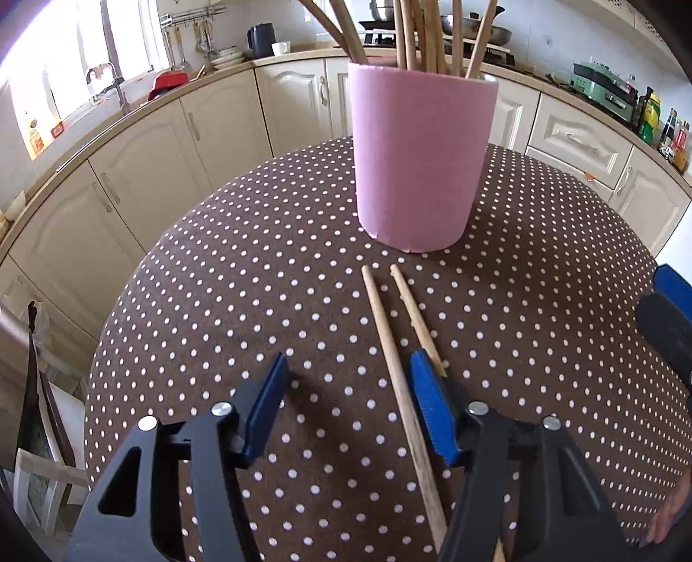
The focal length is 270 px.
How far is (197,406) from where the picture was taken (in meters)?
0.113

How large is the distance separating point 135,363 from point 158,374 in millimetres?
25

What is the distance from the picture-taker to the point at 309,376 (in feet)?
0.399

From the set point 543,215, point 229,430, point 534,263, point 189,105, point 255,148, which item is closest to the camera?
point 229,430

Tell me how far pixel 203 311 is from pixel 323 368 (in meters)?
0.084

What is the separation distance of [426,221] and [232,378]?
0.442 feet

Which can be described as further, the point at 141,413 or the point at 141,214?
the point at 141,214

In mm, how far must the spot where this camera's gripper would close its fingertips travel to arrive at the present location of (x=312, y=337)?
21

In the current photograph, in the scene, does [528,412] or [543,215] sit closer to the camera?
[528,412]

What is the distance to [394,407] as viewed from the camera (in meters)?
0.110

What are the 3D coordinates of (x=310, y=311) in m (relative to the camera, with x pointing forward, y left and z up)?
(0.142, 0.021, -0.012)

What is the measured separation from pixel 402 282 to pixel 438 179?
0.059 meters

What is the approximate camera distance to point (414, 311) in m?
0.133

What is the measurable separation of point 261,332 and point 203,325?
0.131 feet

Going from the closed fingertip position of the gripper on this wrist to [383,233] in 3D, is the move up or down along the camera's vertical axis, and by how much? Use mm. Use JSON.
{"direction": "up", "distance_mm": 69}

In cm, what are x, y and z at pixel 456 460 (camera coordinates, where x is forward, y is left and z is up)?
(6.1, -3.1, -5.0)

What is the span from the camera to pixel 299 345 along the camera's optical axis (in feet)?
0.431

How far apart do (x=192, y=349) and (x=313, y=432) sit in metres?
0.084

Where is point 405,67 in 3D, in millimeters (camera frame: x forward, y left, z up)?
(118, -35, 135)

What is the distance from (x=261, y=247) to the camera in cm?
17.3

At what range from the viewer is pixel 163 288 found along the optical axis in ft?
0.522

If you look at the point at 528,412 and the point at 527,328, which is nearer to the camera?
the point at 528,412

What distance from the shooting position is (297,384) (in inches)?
4.71

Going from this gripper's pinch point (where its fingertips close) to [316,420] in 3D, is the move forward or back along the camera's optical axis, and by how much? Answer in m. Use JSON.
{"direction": "back", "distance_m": 0.021}

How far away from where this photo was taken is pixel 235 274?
162mm

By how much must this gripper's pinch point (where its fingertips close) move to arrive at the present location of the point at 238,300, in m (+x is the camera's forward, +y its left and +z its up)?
(0.019, 0.066, 0.028)

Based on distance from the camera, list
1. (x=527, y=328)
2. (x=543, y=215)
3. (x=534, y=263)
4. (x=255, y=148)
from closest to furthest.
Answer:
(x=527, y=328) → (x=534, y=263) → (x=543, y=215) → (x=255, y=148)
